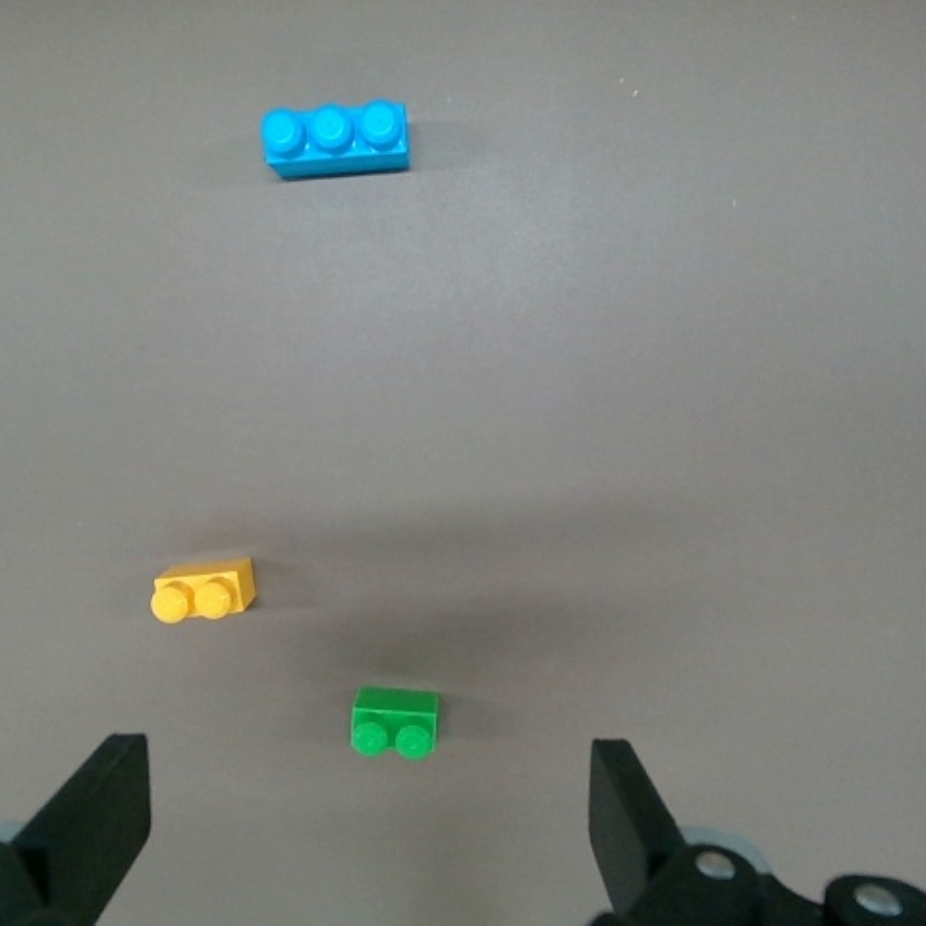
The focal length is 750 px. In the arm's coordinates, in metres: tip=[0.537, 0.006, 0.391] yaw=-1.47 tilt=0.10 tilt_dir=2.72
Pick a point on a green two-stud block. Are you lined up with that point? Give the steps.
Green two-stud block: at (390, 718)
Spot straight below the gripper: (434, 461)
Error right in the image: about -0.033 m
Error up in the image: about -0.184 m
Image right, in the arm's axes = (cos(yaw), sin(yaw)) = (cos(-1.47), sin(-1.47)) = (0.101, -0.995)
Image up, in the arm's axes = (-sin(yaw), cos(yaw)) = (0.995, 0.101)
Move = error right * image right + error up * image up = -0.033 * (0.101, -0.995) + (-0.184) * (0.995, 0.101) = (-0.186, 0.014) m
New position = tip + move = (0.537, 0.006) + (-0.186, 0.014) = (0.351, 0.020) m
Distance to move = sqrt((-0.186)^2 + 0.014^2) = 0.187 m
Lined up (within 0.02 m)? 0.187 >= 0.02, so no
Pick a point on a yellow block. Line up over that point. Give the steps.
Yellow block: at (193, 589)
Spot straight below the gripper: (434, 461)
Error right in the image: about -0.170 m
Error up in the image: about -0.083 m
Image right, in the arm's axes = (cos(yaw), sin(yaw)) = (cos(-1.47), sin(-1.47)) = (0.101, -0.995)
Image up, in the arm's axes = (-sin(yaw), cos(yaw)) = (0.995, 0.101)
Move = error right * image right + error up * image up = -0.170 * (0.101, -0.995) + (-0.083) * (0.995, 0.101) = (-0.100, 0.161) m
New position = tip + move = (0.537, 0.006) + (-0.100, 0.161) = (0.437, 0.167) m
Distance to move = sqrt((-0.100)^2 + 0.161^2) = 0.190 m
Lined up already (within 0.02 m)? 0.190 >= 0.02, so no
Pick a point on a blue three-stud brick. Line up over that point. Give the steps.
Blue three-stud brick: at (330, 139)
Spot straight below the gripper: (434, 461)
Error right in the image: about -0.063 m
Error up in the image: about 0.216 m
Image right, in the arm's axes = (cos(yaw), sin(yaw)) = (cos(-1.47), sin(-1.47)) = (0.101, -0.995)
Image up, in the arm's axes = (-sin(yaw), cos(yaw)) = (0.995, 0.101)
Move = error right * image right + error up * image up = -0.063 * (0.101, -0.995) + 0.216 * (0.995, 0.101) = (0.209, 0.085) m
New position = tip + move = (0.537, 0.006) + (0.209, 0.085) = (0.746, 0.091) m
Distance to move = sqrt(0.209^2 + 0.085^2) = 0.226 m
Lined up already (within 0.02 m)? 0.226 >= 0.02, so no
